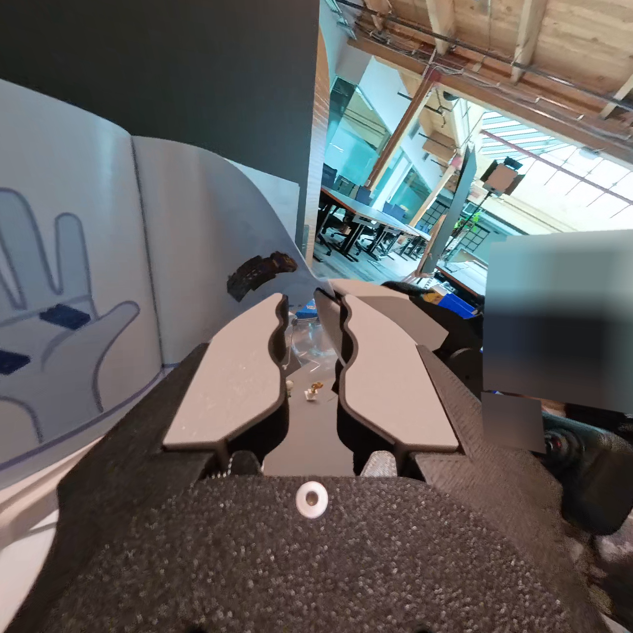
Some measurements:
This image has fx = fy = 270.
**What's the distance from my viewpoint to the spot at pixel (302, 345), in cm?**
50.2

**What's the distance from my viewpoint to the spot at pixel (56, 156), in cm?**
7.4

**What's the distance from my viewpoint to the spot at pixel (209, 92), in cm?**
11.9

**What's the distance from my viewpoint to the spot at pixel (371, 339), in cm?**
9.5

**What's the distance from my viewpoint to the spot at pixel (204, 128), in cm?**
12.0

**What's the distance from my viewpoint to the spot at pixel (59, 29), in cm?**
7.3

